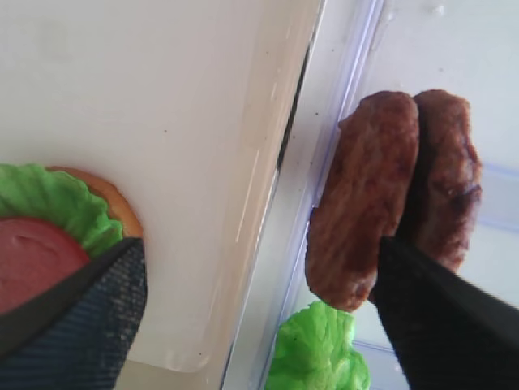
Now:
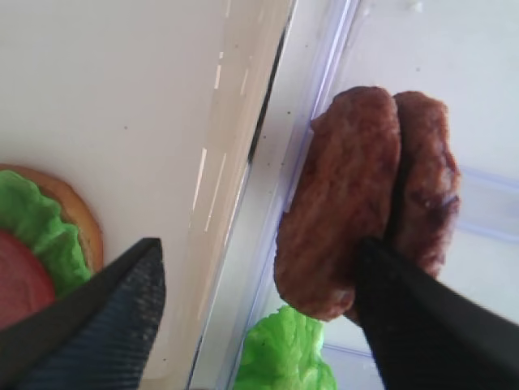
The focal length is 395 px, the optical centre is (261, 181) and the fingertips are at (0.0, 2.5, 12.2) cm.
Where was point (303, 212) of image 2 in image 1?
[331, 210]
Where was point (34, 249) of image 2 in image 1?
[82, 243]
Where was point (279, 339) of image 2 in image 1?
[310, 334]
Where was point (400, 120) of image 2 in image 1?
[420, 122]
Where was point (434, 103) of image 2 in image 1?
[456, 100]
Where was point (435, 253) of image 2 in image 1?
[459, 239]
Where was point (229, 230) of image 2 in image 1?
[261, 225]
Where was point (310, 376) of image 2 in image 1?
[342, 366]
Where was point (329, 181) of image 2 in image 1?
[352, 180]
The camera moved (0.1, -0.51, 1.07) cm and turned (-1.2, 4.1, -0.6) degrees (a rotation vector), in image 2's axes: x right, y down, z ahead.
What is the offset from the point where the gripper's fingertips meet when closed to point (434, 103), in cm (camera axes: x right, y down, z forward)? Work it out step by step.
Match in image 1: (456, 100)
Lens distortion: small
Without the rotation = (456, 100) rotated by (1.2, -4.1, 0.6) degrees = (424, 96)
Disparity in x = 424 − 434 = -10 px
Pixels from centre = 424 − 261 = 163 px
Depth = (focal length × move right − pixels from centre × move ahead) ÷ disparity = (395 × 0.1 − 163 × 1.07) ÷ (-10) = (39.5 − 174.41) ÷ (-10) = -134.91 ÷ (-10) = 13.5 cm
Right of the camera = (x − centre x) × depth ÷ focal length = (434 − 261) × 13.5 ÷ 395 = 5.9 cm
Down from the camera = (y − centre y) × depth ÷ focal length = (103 − 181) × 13.5 ÷ 395 = -2.7 cm
From the fingertips = (right, down, depth) − fingertips = (5.9, -2.7, 13.5) − (0.0, 2.5, 12.2) = (5.9, -5.2, 1.3) cm
Between the fingers? no
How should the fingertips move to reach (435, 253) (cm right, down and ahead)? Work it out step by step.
Match in image 1: (459, 239)
Lens distortion: small
Without the rotation = (459, 239) rotated by (1.2, -4.1, 0.6) degrees = (424, 231)
Disparity in y = 231 − 253 = -22 px
Pixels from centre = 231 − 181 = 50 px
Depth = (focal length × move down − pixels from centre × move ahead) ÷ disparity = (395 × (-0.51) − 50 × 1.07) ÷ (-22) = (-201.45 − 53.5) ÷ (-22) = -254.95 ÷ (-22) = 11.6 cm
Right of the camera = (x − centre x) × depth ÷ focal length = (435 − 261) × 11.6 ÷ 395 = 5.1 cm
Down from the camera = (y − centre y) × depth ÷ focal length = (253 − 181) × 11.6 ÷ 395 = 2.1 cm
From the fingertips = (right, down, depth) − fingertips = (5.1, 2.1, 11.6) − (0.0, 2.5, 12.2) = (5.1, -0.4, -0.6) cm
Between the fingers? no
